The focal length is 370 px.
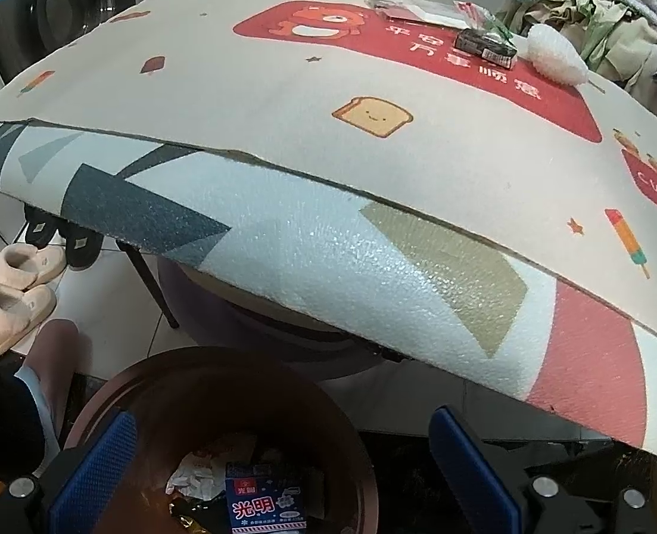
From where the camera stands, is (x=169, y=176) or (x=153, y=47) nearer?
(x=169, y=176)

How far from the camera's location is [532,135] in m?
0.232

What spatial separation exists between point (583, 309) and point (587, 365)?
0.028m

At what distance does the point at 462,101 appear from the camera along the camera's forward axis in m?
0.247

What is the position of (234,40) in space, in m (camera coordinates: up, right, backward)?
(0.219, -0.080, -0.293)

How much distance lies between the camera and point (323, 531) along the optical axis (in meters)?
0.326

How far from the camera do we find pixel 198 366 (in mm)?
291

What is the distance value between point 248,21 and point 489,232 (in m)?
0.343

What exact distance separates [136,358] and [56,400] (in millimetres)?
179

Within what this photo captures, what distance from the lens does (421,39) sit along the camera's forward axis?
33.1 centimetres

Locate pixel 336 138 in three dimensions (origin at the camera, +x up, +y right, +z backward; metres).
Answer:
(0.073, 0.006, -0.199)

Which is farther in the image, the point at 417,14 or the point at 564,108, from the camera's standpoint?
the point at 417,14

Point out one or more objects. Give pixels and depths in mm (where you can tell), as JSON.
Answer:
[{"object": "blue carton", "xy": [262, 499], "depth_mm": 318}, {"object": "patterned mat", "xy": [283, 106], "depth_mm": 217}, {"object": "dark small box", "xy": [486, 47], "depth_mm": 311}, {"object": "white fluffy wad", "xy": [553, 55]}]

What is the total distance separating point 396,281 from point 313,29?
0.299 m

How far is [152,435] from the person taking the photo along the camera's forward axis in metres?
0.332

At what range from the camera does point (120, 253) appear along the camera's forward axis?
2.422ft

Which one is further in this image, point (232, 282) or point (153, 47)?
point (153, 47)

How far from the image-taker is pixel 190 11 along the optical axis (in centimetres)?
36.9
